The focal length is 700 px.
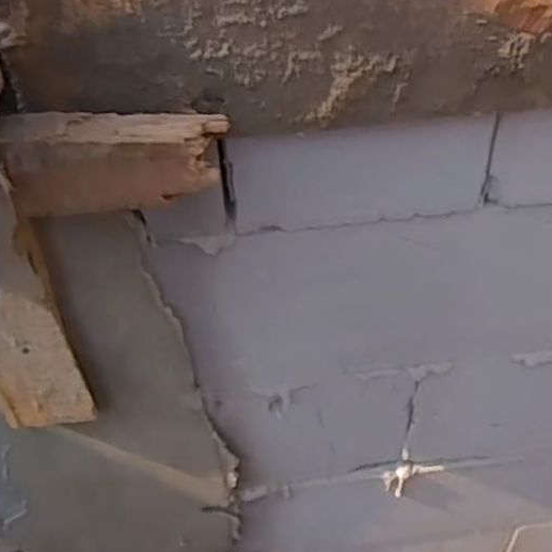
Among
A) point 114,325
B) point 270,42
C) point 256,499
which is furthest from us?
point 256,499

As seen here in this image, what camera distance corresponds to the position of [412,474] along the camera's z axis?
32.75 inches

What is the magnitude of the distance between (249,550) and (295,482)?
0.174 m

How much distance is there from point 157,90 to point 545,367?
1.615 ft

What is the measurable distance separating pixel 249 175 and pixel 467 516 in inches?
25.58

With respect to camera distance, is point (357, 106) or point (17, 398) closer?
point (357, 106)

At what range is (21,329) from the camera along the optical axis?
1.818 feet

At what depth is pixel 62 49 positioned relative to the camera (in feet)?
1.285

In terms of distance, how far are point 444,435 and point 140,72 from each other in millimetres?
556

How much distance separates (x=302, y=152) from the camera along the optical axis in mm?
479

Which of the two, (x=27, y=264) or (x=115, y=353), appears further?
(x=115, y=353)

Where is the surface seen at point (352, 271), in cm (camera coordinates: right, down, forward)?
(6.5, -0.4, 58.8)

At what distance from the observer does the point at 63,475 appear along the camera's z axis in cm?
76.3

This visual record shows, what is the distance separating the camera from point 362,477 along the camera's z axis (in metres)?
0.831

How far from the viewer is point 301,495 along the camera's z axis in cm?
85.0

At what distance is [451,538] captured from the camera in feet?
3.238

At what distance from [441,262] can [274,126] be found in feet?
0.723

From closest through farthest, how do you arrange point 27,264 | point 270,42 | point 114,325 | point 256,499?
point 270,42, point 27,264, point 114,325, point 256,499

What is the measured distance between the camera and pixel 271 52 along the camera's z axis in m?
0.403

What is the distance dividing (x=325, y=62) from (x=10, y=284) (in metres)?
0.283

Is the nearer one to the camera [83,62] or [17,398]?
[83,62]

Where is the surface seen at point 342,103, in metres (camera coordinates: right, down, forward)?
(0.042, -0.109, 0.432)

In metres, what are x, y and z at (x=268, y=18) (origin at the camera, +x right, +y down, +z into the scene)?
(-0.004, -0.146, 0.387)
